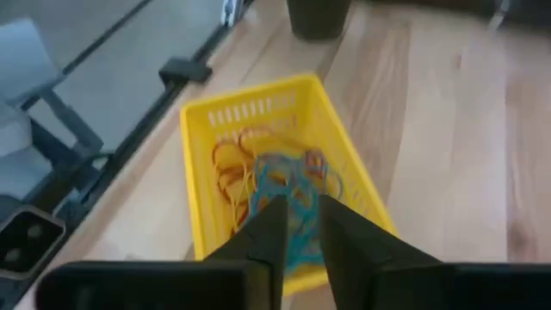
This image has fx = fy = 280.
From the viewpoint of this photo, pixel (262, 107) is 23.9 cm away.
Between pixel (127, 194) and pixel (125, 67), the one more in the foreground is pixel (127, 194).
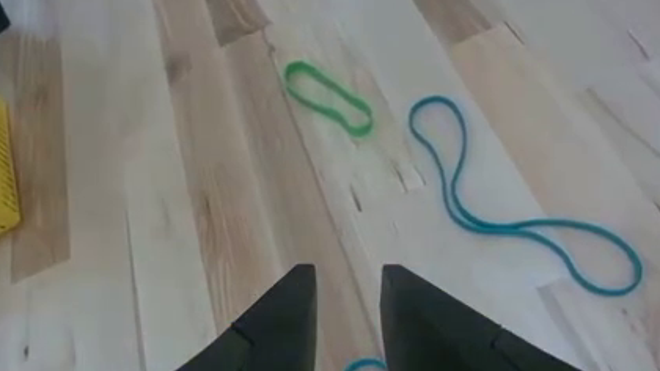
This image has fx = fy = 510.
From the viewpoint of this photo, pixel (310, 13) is 35.3 cm away.
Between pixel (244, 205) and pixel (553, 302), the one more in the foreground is pixel (553, 302).
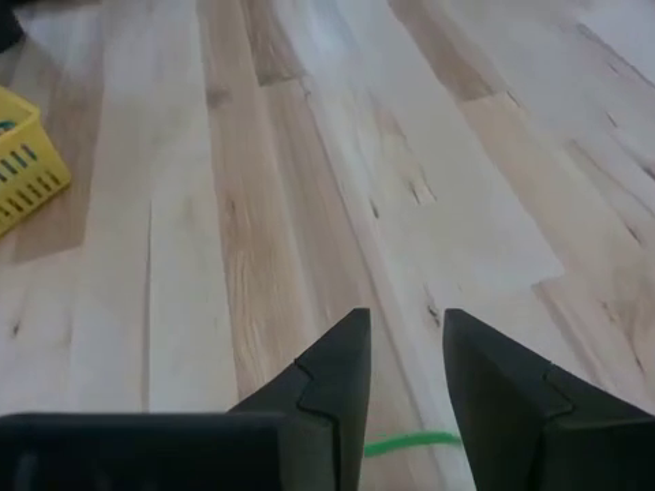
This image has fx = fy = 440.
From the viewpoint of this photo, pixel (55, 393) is 23.5 cm away.
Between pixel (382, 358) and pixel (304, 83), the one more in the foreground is pixel (382, 358).
